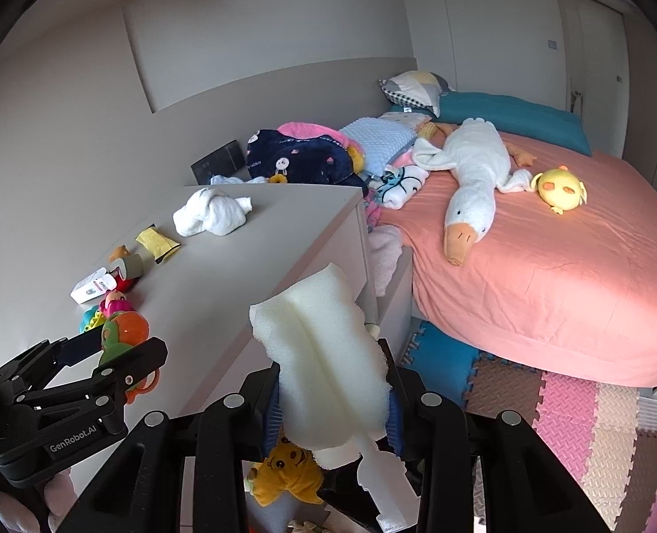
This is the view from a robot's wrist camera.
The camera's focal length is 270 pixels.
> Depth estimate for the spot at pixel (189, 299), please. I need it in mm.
276mm.
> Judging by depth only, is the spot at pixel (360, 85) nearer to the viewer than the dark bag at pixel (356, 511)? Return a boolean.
False
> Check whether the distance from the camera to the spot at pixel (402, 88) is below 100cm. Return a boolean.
False
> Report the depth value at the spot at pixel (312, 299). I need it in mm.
123mm.
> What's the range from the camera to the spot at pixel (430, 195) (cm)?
82.5cm.
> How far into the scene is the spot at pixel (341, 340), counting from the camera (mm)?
110mm.
